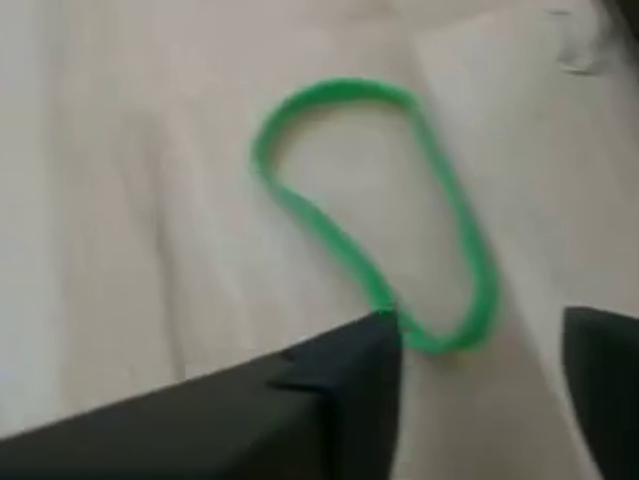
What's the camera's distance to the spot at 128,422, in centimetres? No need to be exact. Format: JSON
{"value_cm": 6}

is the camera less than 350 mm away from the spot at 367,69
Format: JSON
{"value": true}

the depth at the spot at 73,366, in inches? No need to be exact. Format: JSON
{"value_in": 6}

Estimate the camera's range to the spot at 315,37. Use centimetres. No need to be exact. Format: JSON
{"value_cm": 17}

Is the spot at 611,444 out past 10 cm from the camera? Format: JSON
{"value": false}

